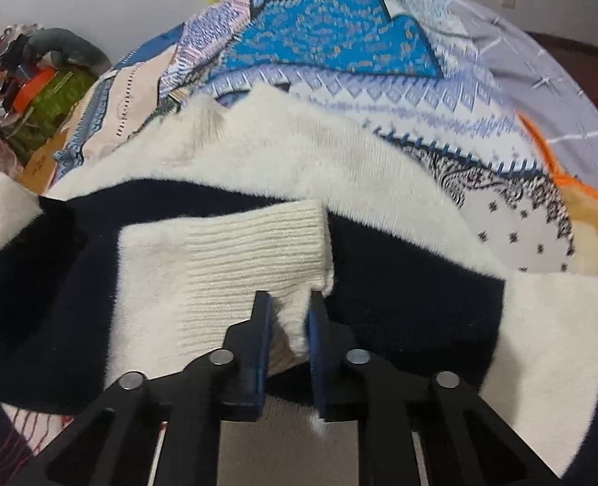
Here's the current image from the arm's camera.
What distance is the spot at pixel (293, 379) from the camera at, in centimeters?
11.1 cm
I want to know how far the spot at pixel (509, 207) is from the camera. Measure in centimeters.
15.5 cm
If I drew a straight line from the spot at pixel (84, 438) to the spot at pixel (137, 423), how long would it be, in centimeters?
1.6 cm
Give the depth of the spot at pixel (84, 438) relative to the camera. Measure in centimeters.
4.3 cm
